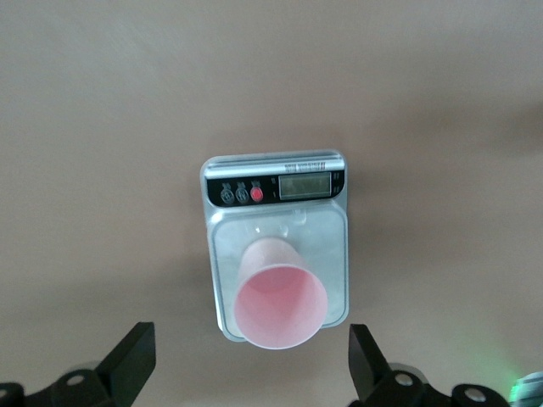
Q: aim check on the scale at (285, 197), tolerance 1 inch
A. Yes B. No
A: B
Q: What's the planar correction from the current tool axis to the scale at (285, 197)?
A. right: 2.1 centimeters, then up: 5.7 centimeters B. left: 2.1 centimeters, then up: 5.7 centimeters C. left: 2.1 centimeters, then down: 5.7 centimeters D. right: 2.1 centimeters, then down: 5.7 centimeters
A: A
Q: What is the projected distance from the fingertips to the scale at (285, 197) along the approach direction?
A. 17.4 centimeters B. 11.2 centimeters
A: A
